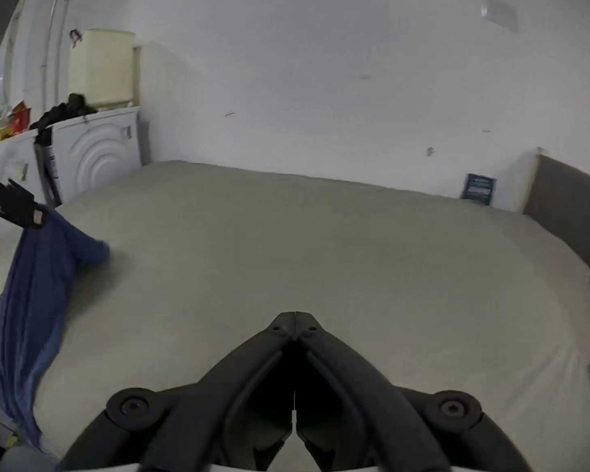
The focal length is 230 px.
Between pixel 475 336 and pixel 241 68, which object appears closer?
pixel 475 336

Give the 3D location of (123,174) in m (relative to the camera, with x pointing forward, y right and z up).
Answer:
(1.041, -0.974, 0.322)

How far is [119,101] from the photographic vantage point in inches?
36.41

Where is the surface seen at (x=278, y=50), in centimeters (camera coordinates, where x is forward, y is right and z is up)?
(80.8, -8.0, 82.1)

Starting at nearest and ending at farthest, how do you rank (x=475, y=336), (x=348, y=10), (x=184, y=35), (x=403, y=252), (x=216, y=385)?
(x=216, y=385) < (x=475, y=336) < (x=403, y=252) < (x=348, y=10) < (x=184, y=35)

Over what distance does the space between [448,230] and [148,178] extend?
121.6cm

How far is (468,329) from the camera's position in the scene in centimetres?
29.9

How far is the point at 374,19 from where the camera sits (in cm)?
63.6

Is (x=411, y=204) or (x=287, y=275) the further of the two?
(x=411, y=204)

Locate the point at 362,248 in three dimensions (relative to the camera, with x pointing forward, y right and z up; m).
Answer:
(0.513, 0.153, -0.030)

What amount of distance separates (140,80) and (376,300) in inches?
65.70

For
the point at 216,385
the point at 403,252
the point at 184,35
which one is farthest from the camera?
the point at 184,35

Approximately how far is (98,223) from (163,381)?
22.60 inches

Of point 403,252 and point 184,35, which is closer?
point 403,252

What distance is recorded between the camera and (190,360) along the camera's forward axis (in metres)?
0.260

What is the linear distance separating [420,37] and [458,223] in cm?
78.5

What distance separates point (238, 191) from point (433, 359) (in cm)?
74.6

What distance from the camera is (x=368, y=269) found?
1.457 feet

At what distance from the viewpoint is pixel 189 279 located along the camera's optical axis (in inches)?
15.50

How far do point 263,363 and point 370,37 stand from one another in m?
1.108

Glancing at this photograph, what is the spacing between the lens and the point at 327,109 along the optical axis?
0.898 meters

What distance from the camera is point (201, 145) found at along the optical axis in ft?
3.732

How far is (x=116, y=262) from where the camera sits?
0.408 m
